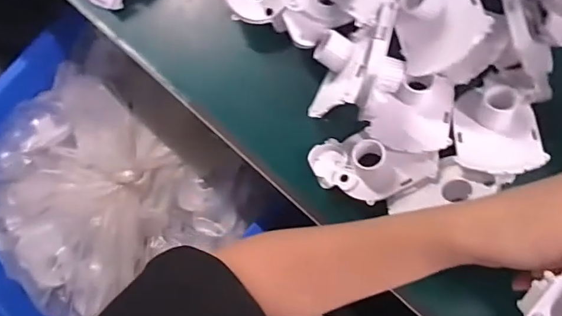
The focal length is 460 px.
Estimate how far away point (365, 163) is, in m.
0.389
